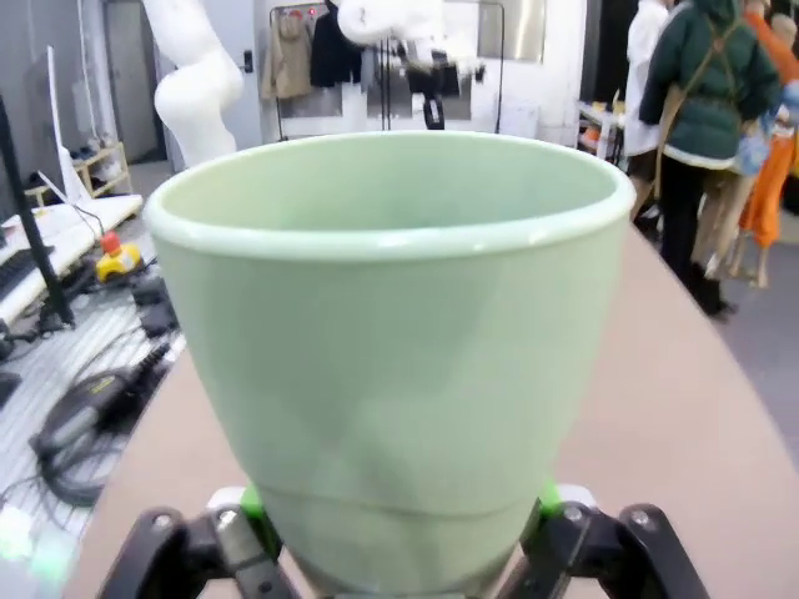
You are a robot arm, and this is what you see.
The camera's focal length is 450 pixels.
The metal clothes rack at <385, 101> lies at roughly 3.780 meters from the camera.
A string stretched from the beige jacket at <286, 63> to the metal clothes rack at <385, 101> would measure 0.956 meters.
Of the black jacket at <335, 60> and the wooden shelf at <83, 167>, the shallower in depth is the wooden shelf.
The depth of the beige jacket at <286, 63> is 3.353 meters.
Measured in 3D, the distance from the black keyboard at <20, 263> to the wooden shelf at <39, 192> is 1.974 meters.
